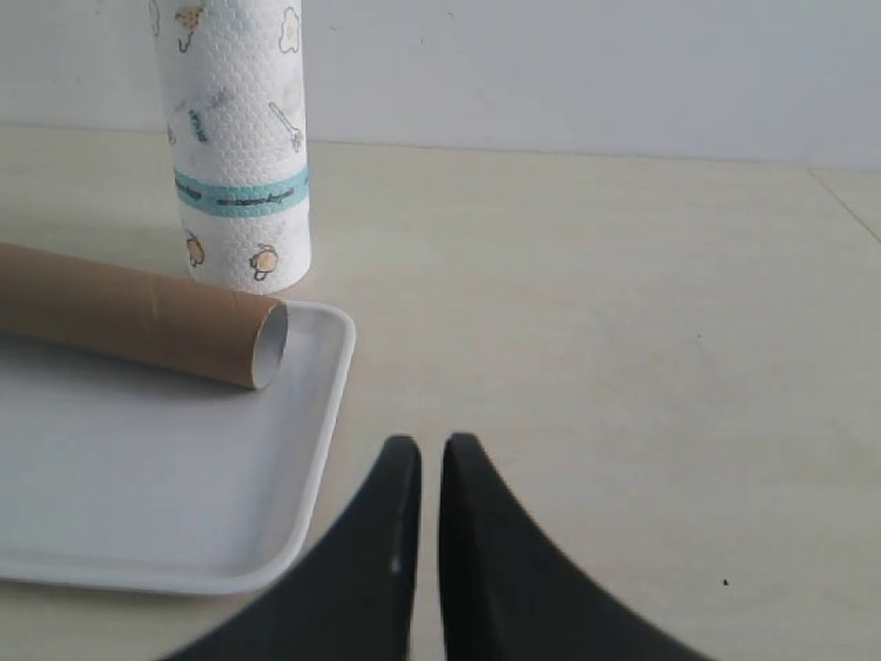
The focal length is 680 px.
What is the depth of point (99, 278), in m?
0.367
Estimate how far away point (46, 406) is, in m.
0.358
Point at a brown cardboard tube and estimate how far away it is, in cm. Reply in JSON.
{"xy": [218, 333], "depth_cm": 35.1}
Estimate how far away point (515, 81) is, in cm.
62.6
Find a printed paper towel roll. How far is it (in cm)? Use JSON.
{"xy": [227, 54], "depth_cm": 36.3}
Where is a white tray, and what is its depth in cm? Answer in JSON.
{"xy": [152, 481], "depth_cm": 32.2}
